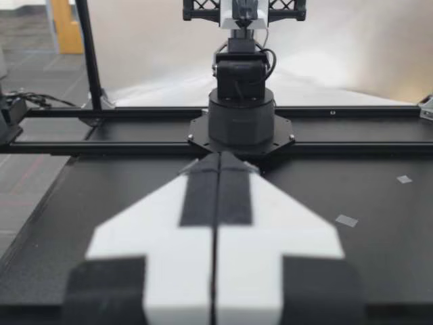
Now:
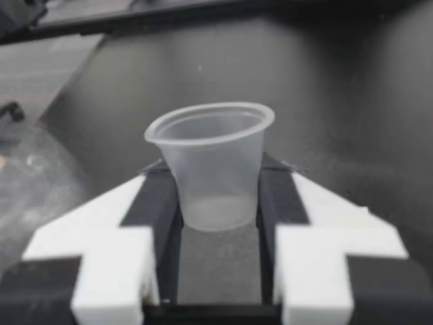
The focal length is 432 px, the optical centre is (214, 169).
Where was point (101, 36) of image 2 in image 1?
[69, 157]
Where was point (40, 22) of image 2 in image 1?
[17, 140]
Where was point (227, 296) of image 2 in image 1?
out of view
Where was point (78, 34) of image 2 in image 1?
[49, 154]
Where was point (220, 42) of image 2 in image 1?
[161, 174]
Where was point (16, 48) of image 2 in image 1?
out of view
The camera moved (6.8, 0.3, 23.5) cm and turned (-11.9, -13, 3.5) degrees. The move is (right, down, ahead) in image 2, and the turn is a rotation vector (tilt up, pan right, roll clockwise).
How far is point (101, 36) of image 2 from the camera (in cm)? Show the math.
Match in image 1: (69, 157)
Lens distortion: small
Corrected for the turn = (69, 157) rotated by (11.9, 13, -3.5) degrees = (167, 74)
Shift in x = 167 - 101 = 66 px
Pixels from centre = 167 - 214 = -47 px
Depth = (focal length * move right - pixels from centre * move ahead) / shift = (432 * 6.8 - (-47) * 23.5) / 66 = (2937.6 - (-1104.5)) / 66 = 4042.1 / 66 = 61.2 cm
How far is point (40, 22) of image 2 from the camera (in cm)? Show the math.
Match in image 1: (17, 140)
Lens distortion: small
Corrected for the turn = (17, 140) rotated by (11.9, 13, -3.5) degrees = (118, 61)
Shift in x = 118 - 40 = 78 px
Pixels from centre = 118 - 214 = -96 px
Depth = (focal length * move right - pixels from centre * move ahead) / shift = (432 * 6.8 - (-96) * 23.5) / 78 = (2937.6 - (-2256)) / 78 = 5193.6 / 78 = 66.6 cm
